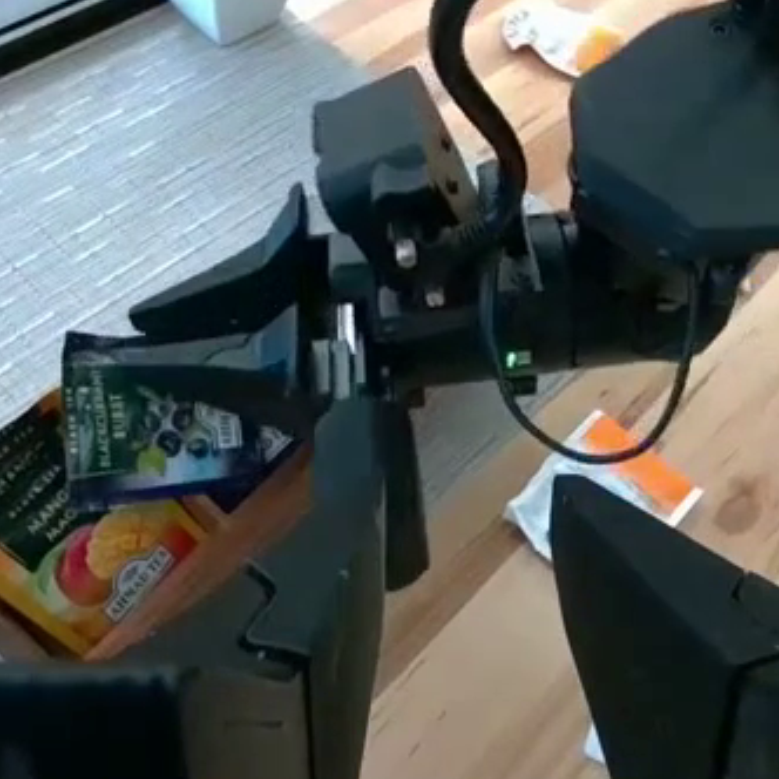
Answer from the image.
the move from the tray stand orange sachets at (62, 536) to the dark sachet at (179, 423) in camera left/right, up/down, forward/back? (Unit: metres) Count right and down and forward as positive. Return JSON.
Answer: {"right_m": 0.038, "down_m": -0.040, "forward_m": 0.019}
To get to the dark sachet at (179, 423), must the wooden tray at (5, 618) move right or left in the picture? Return JSON.
Answer: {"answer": "right"}
Looking from the dark sachet at (179, 423) in the image, is the wooden tray at (5, 618) up or down? Return JSON.
Answer: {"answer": "down"}
gripper goes 0.2 m forward, fingertips short of the wooden tray at (5, 618)? Return JSON.
Answer: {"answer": false}
